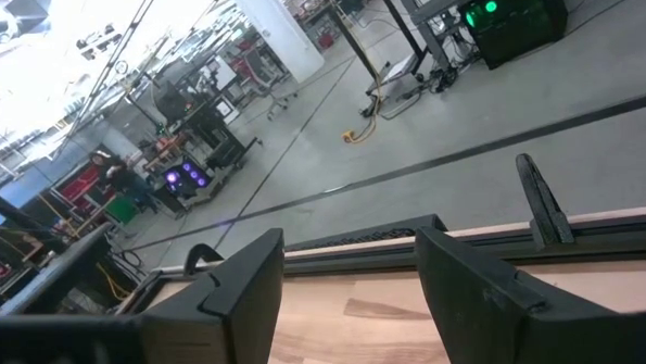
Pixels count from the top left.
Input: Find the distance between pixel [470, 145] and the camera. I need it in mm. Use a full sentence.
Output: Pixel [470, 145] lies at roughly 1933 mm from the camera.
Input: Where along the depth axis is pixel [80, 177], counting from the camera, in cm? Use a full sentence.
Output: Pixel [80, 177] sits 416.4 cm from the camera.
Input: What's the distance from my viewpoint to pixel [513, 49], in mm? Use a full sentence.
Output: The range from the camera to pixel [513, 49] is 2275 mm.
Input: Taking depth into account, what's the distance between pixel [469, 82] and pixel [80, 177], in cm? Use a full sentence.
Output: The distance of pixel [469, 82] from pixel [80, 177] is about 437.6 cm.
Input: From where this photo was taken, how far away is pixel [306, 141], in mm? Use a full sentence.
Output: The distance from the camera to pixel [306, 141] is 3760 mm.
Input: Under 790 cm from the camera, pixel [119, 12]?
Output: Yes.
